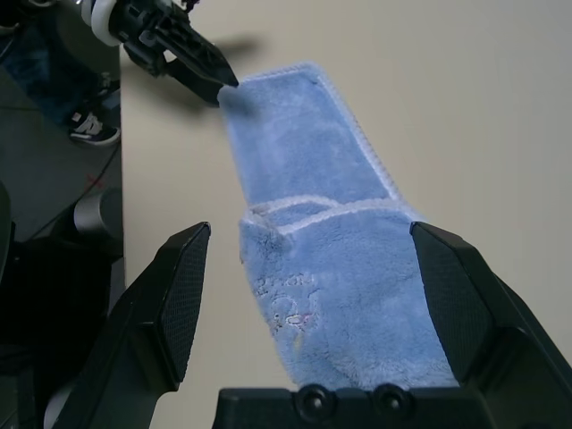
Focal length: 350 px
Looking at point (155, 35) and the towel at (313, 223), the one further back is point (155, 35).
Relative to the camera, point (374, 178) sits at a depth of 279 mm.
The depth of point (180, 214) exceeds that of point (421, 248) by 176 mm.
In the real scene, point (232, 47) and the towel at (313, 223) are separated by 249 mm, point to point.
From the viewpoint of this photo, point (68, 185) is 1323 mm away.
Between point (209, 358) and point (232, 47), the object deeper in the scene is point (232, 47).
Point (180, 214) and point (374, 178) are 163 mm apart.
